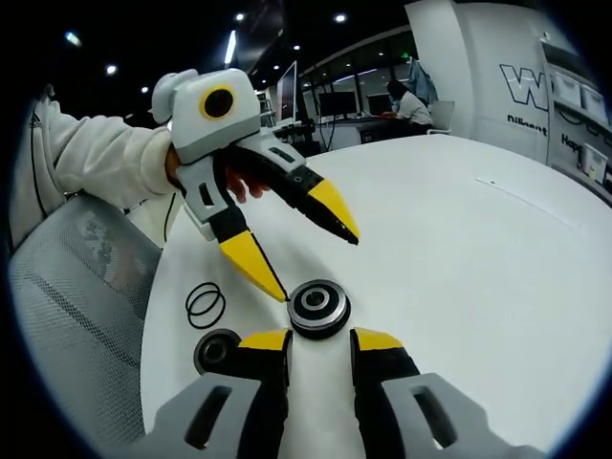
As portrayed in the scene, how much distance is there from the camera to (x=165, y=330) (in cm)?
14.2

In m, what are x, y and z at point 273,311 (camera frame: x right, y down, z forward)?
(-0.033, 0.062, 0.153)

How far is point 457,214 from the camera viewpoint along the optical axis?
0.700 ft

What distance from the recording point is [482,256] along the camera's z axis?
0.485 ft

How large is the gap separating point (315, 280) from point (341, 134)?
2.229m

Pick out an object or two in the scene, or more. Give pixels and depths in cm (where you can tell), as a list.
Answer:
- wheel (317, 306): 12.5 cm
- grey mesh chair (81, 297)

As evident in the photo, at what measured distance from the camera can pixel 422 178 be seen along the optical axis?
0.325 metres

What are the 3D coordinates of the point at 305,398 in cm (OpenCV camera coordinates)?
(-0.5, 9.7, 9.1)

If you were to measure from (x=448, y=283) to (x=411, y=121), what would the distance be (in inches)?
78.25

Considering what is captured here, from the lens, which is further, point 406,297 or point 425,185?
point 425,185

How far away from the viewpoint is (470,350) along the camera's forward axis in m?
0.086

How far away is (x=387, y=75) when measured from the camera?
2567 millimetres

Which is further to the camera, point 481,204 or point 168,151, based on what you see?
point 481,204

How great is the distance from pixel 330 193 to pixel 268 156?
0.191 ft

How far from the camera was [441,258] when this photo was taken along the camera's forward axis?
6.38 inches

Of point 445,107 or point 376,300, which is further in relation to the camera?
point 445,107

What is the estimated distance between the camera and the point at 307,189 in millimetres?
135

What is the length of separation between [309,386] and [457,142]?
0.917 m
